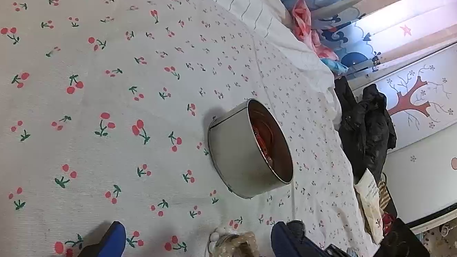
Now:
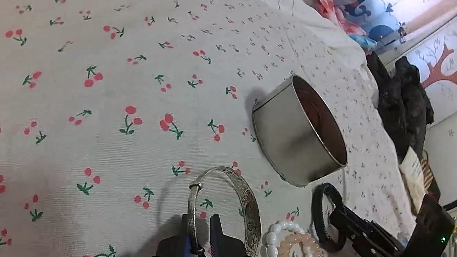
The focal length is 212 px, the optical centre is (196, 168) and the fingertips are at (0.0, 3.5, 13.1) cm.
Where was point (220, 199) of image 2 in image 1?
[175, 201]
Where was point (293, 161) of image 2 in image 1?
[241, 176]
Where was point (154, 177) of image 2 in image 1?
[122, 176]
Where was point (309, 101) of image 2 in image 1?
[263, 122]
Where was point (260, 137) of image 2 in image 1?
[213, 152]
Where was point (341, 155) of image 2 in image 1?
[286, 174]
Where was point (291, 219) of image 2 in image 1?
[234, 226]
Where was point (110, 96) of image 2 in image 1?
[88, 103]
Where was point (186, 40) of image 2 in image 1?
[159, 56]
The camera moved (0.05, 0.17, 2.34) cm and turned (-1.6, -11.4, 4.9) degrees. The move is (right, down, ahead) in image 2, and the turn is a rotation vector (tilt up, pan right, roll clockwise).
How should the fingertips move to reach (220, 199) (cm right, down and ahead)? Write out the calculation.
Same point in image 1: (175, 201)
Lens distortion: small
Corrected for the turn = (175, 201) rotated by (1.6, 11.4, -4.9) degrees = (220, 195)
Disparity in y = 195 - 199 = -4 px, too small to triangulate
Estimated depth ≈ 13.7 cm
Right of the camera = (x - centre x) * depth / focal length = (220 - 196) * 13.7 / 212 = 1.6 cm
Down from the camera = (y - centre y) * depth / focal length = (199 - 168) * 13.7 / 212 = 2.0 cm
From the fingertips = (right, down, depth) - fingertips = (1.6, 2.0, 13.7) - (0.0, 3.5, 13.1) = (1.6, -1.5, 0.6) cm
Between the fingers? maybe
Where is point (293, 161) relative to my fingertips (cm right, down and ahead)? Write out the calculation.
Same point in image 1: (241, 176)
Lens distortion: small
Corrected for the turn = (241, 176) rotated by (1.6, 11.4, -4.9) degrees = (288, 164)
Disparity in x = 288 - 293 = -5 px, too small to triangulate
Estimated depth ≈ 16.3 cm
Right of the camera ≈ 8.0 cm
Down from the camera ≈ -0.6 cm
From the fingertips = (right, down, depth) - fingertips = (8.0, -0.6, 16.3) - (0.0, 3.5, 13.1) = (8.0, -4.1, 3.2) cm
Between the fingers? no
